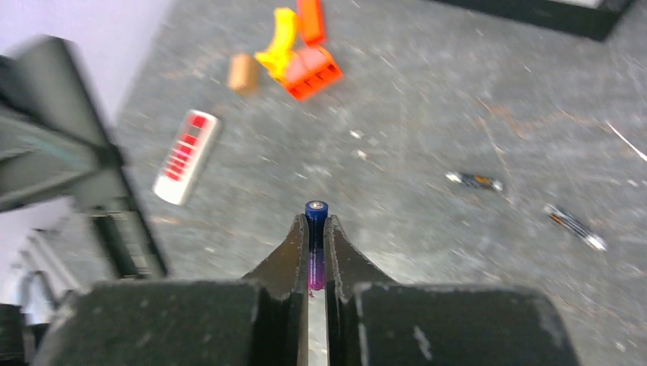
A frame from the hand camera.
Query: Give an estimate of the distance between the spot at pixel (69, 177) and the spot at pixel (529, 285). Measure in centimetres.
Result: approximately 31.3 cm
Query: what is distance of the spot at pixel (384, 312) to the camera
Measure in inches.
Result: approximately 1.3 in
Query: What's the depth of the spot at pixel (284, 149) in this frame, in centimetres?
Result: approximately 39.6 cm
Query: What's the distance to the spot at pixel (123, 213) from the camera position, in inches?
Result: approximately 7.4 in
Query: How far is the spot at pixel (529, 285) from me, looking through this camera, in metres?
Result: approximately 0.246 m
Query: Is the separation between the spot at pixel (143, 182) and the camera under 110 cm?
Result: yes
